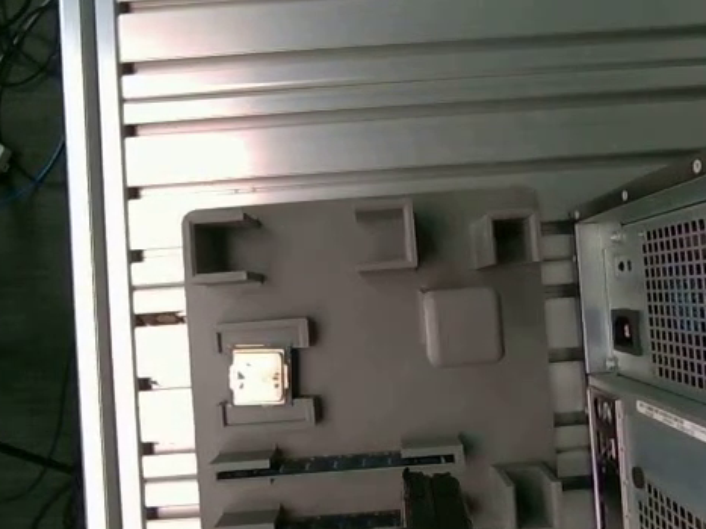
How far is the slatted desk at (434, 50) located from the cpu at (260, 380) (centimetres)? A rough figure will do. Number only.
23
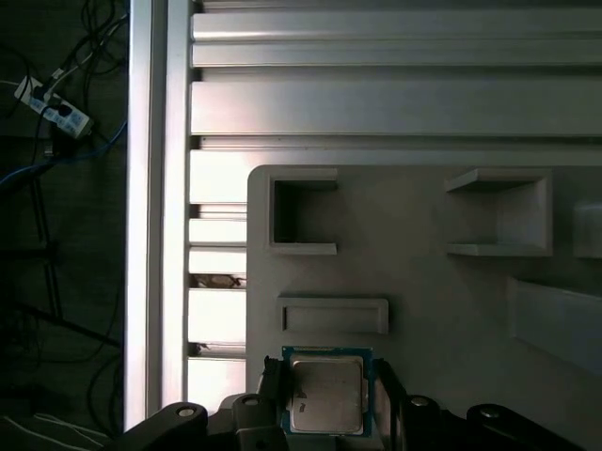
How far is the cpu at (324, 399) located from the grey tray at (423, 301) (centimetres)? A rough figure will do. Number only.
9
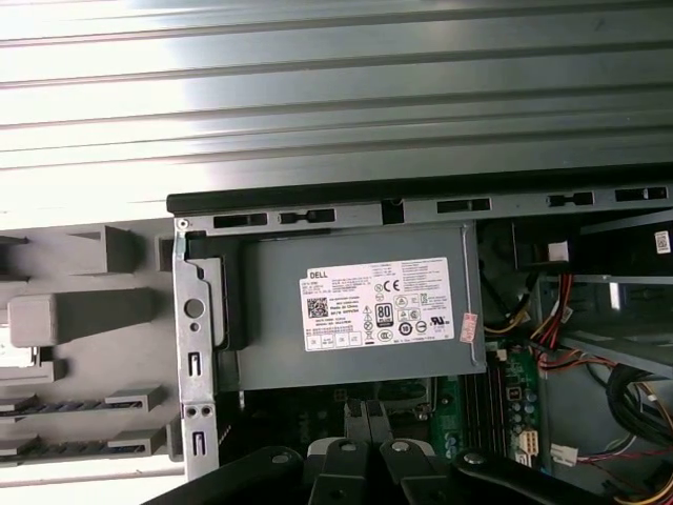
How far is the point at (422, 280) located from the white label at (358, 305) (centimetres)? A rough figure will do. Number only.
4
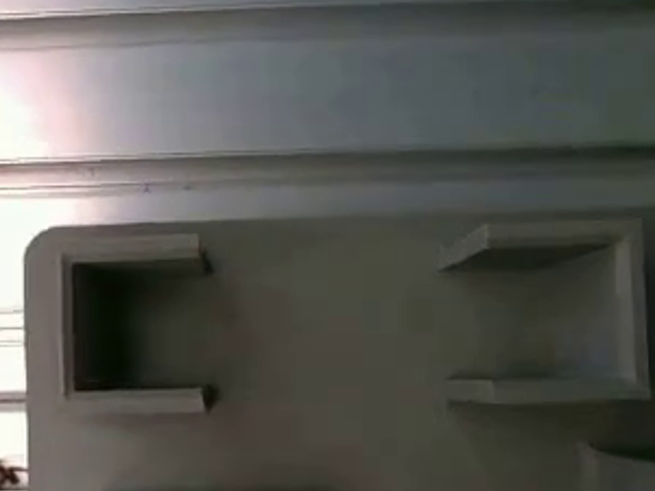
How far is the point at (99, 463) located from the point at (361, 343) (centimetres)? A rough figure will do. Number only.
7
